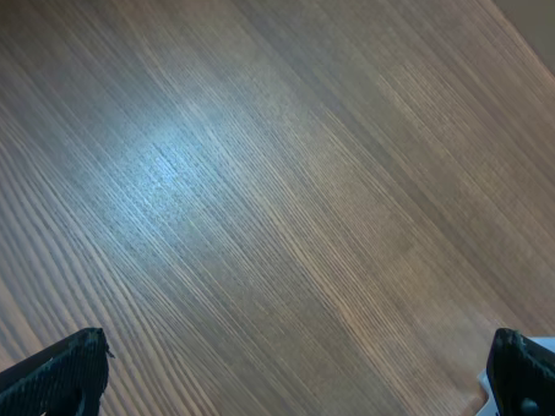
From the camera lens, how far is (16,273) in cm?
31.3

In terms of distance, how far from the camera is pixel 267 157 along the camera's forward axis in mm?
365

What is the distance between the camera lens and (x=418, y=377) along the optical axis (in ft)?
1.117

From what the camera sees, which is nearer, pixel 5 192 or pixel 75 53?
pixel 5 192

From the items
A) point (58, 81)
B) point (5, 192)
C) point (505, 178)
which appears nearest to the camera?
point (5, 192)

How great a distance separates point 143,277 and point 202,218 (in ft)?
0.218

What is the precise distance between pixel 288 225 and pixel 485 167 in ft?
0.721

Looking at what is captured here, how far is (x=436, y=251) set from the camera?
0.370m

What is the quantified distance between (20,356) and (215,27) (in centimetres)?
32.3

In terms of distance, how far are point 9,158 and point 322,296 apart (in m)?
0.281

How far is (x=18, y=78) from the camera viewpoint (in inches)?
13.65

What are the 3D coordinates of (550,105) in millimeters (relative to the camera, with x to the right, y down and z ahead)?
(312, -117, 432)

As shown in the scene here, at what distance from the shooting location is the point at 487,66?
0.430 metres

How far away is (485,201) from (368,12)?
235 millimetres

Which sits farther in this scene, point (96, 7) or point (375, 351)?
point (96, 7)

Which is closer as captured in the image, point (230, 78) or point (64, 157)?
point (64, 157)

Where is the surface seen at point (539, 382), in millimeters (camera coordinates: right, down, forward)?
(50, 33, 72)

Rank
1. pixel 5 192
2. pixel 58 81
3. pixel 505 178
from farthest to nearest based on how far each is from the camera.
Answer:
1. pixel 505 178
2. pixel 58 81
3. pixel 5 192

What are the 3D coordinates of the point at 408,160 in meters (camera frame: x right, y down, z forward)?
(0.130, -0.047, 0.388)

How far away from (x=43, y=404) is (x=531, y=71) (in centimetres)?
53.2

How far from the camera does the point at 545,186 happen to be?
1.334ft

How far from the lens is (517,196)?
398 mm

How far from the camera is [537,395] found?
0.074 metres
